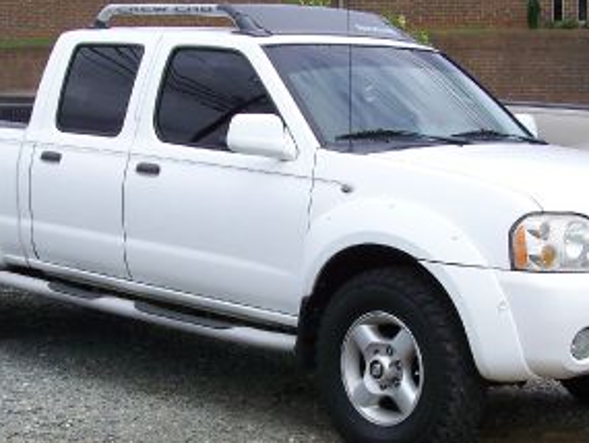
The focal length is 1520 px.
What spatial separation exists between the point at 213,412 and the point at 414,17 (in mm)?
29117

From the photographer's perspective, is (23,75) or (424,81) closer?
(424,81)

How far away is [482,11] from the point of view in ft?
115

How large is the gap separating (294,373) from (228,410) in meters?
1.00

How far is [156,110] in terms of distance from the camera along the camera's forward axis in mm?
7824

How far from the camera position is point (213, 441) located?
6.87 metres

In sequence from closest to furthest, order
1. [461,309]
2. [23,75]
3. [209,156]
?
1. [461,309]
2. [209,156]
3. [23,75]

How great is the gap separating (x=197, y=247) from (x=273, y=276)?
1.73 ft

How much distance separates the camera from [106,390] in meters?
7.87

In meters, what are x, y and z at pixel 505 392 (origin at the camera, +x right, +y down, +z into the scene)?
(1.11, 0.90, 8.03)

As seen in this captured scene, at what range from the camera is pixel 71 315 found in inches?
392

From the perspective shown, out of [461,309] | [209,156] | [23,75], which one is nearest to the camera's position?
[461,309]

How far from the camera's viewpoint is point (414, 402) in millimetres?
6454

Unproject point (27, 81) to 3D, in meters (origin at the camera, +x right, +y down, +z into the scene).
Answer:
(-6.38, -3.33, 36.52)

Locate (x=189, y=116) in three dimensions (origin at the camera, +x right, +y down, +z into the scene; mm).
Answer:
(-530, -524, 7671)

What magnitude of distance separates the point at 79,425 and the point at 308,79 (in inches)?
78.0

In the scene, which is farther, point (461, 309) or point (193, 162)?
point (193, 162)

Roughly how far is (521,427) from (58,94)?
3125 mm

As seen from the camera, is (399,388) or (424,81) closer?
(399,388)

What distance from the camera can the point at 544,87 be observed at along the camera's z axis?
30753 millimetres

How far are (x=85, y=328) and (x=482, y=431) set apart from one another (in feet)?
10.7

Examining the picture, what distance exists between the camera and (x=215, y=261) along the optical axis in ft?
24.0

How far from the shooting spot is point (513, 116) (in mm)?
8074
